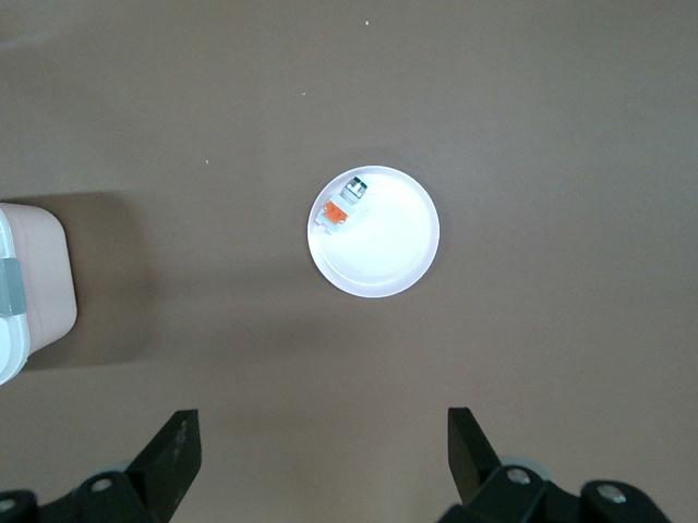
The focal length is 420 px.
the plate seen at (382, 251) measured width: 184 millimeters.
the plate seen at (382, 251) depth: 607 millimeters.
